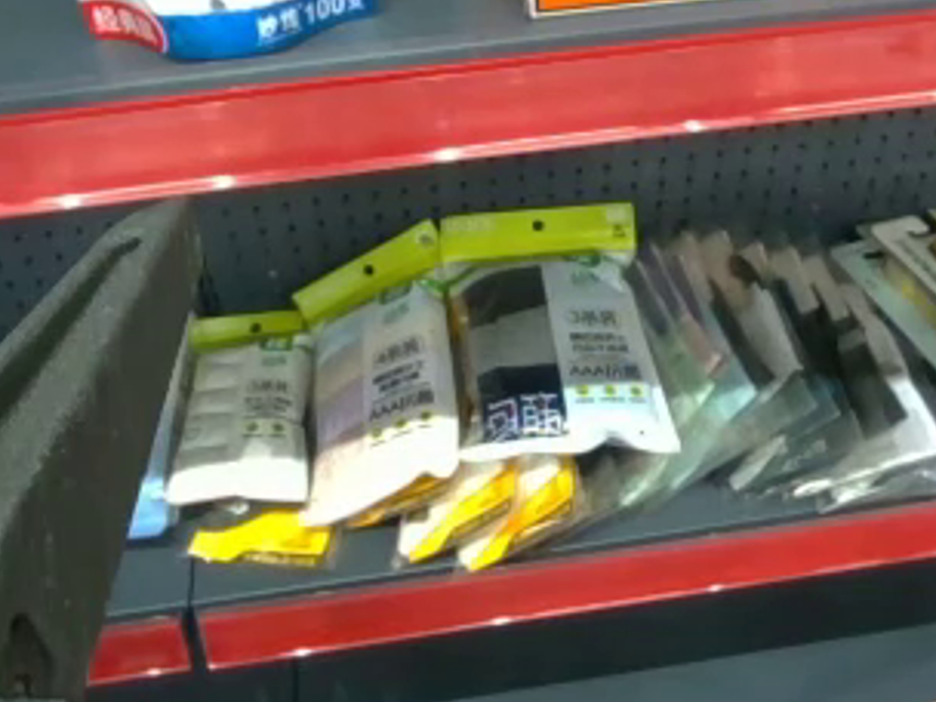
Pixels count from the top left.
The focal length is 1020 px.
**How wide is the white pack @ (244,447) where the fingers would close on it, in centimetres? Return JSON.**
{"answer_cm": 8.6}

**Depth reading at the white pack @ (244,447), in centimetres? Return JSON.**
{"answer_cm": 71.4}

